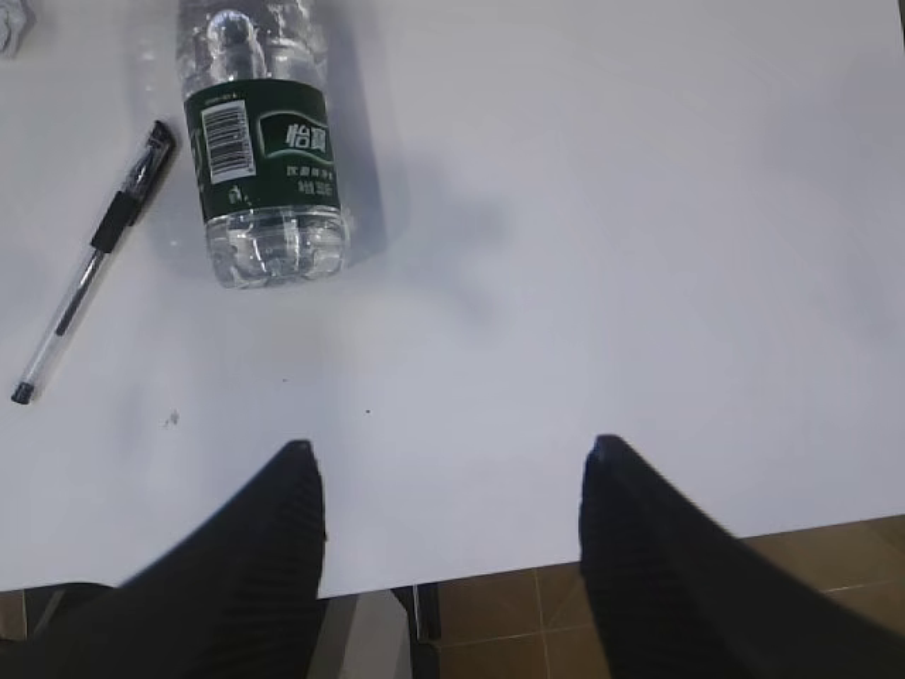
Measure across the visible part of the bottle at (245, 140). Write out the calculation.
Physical size ≈ 5.8 cm
Opposite edges: (193, 147), (329, 130)
Size in the image = √((329 - 193)² + (147 - 130)²) = 137 px
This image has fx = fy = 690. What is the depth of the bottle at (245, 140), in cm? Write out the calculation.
Depth = focal length · physical size / size in the image = 690 · 5.8 / 137 = 29.2 cm
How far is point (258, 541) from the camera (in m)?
0.084
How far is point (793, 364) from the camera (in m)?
0.353
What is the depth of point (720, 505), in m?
0.353
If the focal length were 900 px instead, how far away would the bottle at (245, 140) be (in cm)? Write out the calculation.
Depth = focal length · physical size / size in the image = 900 · 5.8 / 137 = 38.1 cm
